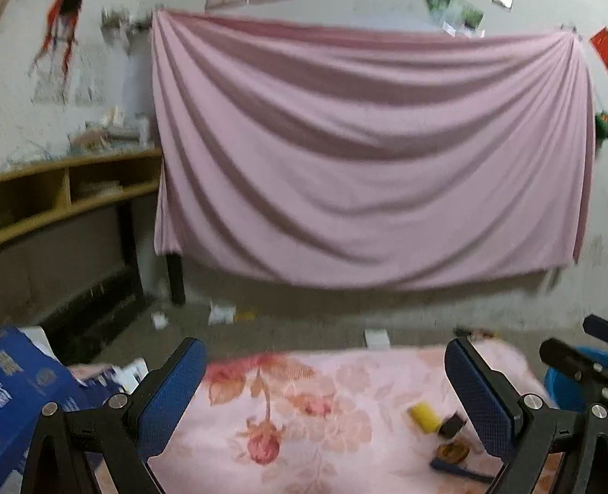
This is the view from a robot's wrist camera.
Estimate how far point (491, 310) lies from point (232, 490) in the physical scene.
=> Around 129.0 centimeters, point to point.
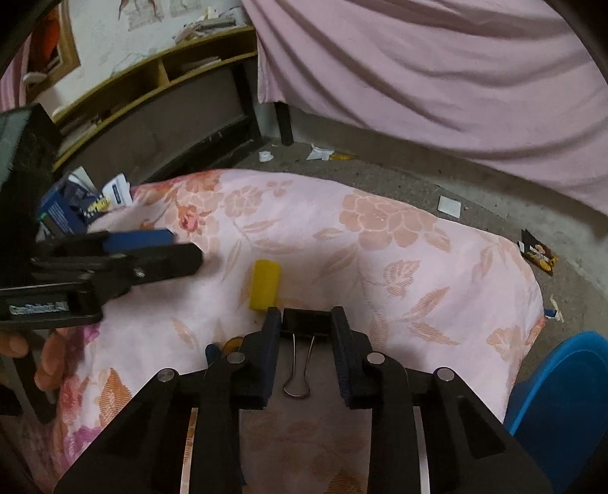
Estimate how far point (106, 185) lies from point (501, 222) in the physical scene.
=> Around 118.6 centimeters, point to point.
